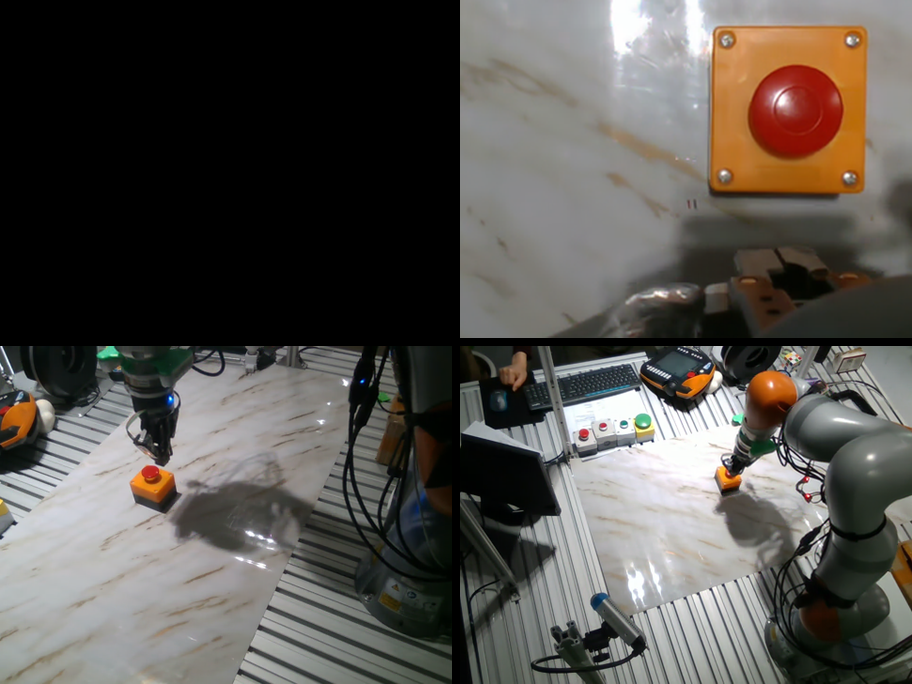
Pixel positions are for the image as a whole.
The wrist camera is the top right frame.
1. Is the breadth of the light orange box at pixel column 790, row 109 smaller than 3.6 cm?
No.
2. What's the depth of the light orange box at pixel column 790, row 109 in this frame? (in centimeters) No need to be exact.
Approximately 28 cm.
